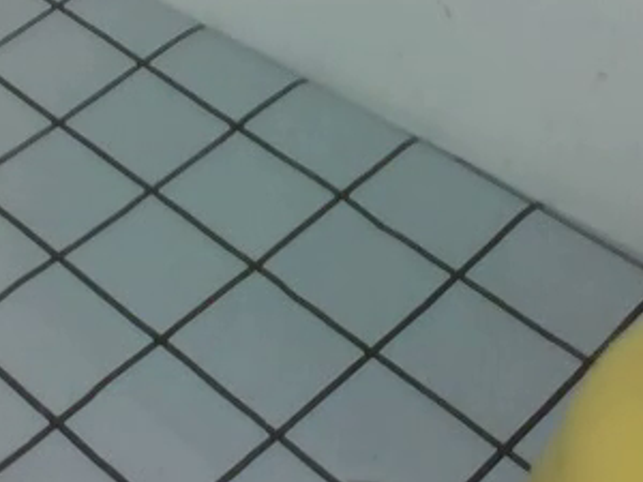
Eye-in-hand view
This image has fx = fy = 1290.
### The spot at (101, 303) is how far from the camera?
Approximately 38.1 cm

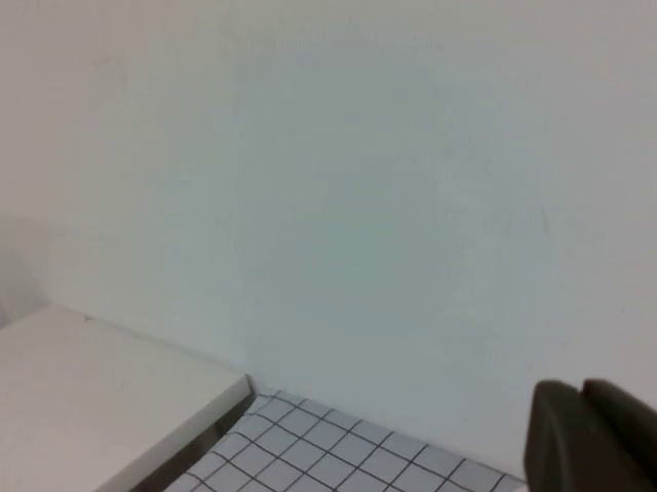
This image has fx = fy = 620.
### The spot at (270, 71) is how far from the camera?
Approximately 58.6 cm

